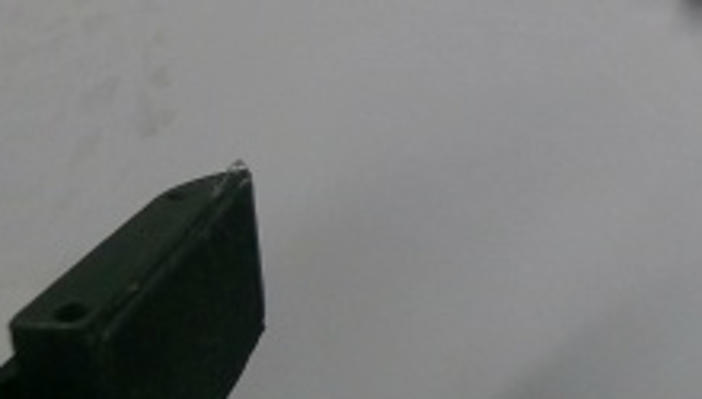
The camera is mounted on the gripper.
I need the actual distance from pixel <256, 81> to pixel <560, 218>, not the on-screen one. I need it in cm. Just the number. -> 11.6
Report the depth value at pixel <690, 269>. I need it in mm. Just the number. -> 157
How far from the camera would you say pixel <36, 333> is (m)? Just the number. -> 0.068
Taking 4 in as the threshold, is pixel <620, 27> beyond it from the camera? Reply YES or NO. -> YES
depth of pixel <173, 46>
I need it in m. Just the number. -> 0.264
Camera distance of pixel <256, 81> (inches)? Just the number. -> 9.4
